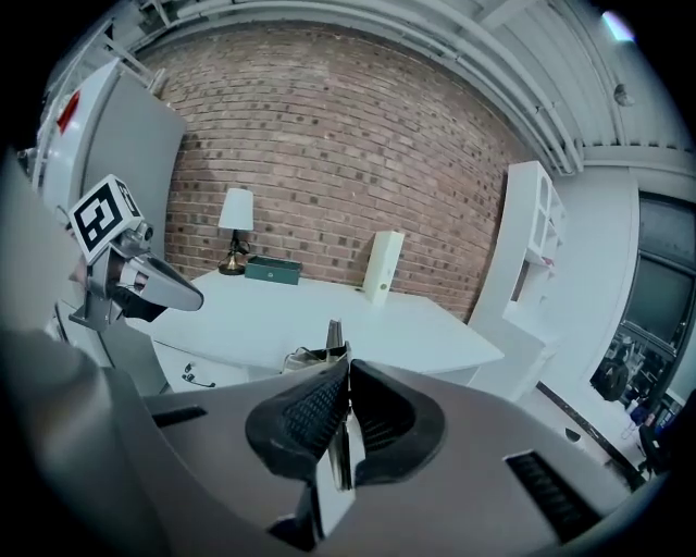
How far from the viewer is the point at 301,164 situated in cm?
70.3

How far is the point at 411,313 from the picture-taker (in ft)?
2.290

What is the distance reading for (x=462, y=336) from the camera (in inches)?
21.88

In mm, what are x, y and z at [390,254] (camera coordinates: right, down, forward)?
(169, -99, 654)

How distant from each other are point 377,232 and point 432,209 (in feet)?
1.286

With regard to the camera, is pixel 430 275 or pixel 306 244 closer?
pixel 306 244

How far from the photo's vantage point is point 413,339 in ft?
1.598

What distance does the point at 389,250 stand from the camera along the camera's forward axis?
2.133 ft

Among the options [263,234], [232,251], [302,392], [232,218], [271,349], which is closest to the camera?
[302,392]

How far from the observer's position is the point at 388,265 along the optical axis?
66.8cm

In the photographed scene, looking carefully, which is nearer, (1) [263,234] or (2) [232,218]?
(2) [232,218]

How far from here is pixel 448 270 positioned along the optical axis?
1.026 m

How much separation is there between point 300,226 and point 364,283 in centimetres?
44.9

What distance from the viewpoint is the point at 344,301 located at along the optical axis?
674 mm

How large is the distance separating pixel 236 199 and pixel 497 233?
173.0cm

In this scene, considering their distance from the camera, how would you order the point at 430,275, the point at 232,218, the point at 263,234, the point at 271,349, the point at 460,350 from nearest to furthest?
1. the point at 271,349
2. the point at 460,350
3. the point at 232,218
4. the point at 263,234
5. the point at 430,275

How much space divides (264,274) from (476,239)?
1.371 meters

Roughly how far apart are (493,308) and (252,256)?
1.576 meters

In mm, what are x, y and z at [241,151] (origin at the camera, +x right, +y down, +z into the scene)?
(-545, -642, 621)

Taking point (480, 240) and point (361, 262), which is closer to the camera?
point (361, 262)

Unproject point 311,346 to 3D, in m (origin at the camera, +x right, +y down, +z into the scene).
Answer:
(-0.091, 0.164, 0.372)

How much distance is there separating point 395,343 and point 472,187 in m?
1.168

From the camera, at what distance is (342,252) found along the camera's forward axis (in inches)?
34.15
